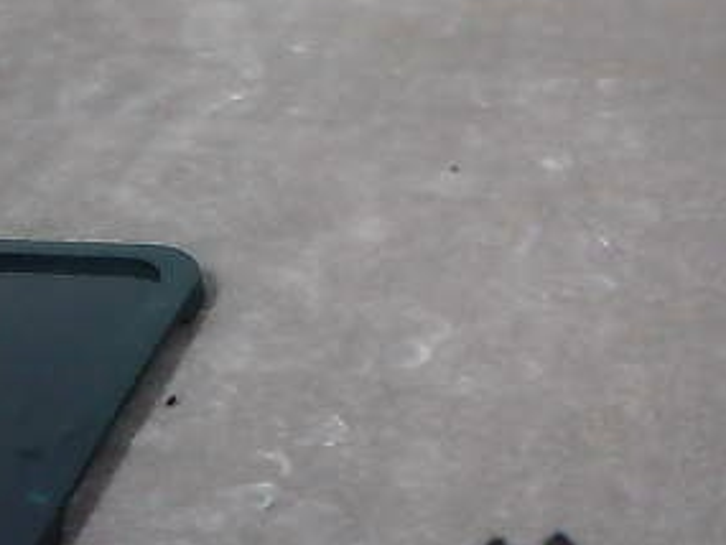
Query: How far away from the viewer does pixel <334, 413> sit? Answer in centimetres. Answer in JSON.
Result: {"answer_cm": 33.0}
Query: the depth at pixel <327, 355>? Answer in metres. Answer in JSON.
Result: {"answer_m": 0.355}
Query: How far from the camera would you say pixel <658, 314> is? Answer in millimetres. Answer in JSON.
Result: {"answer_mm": 359}
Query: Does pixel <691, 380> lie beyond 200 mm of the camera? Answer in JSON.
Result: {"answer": true}
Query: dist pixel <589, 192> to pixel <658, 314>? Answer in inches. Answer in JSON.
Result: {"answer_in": 3.4}
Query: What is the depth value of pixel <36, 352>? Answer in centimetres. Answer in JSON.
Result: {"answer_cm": 36.2}
